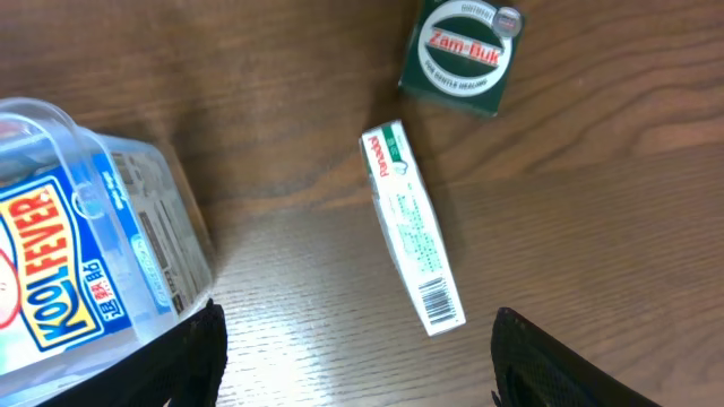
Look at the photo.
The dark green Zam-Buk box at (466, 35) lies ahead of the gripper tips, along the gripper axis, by 0.165m.
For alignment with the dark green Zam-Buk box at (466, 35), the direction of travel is right.
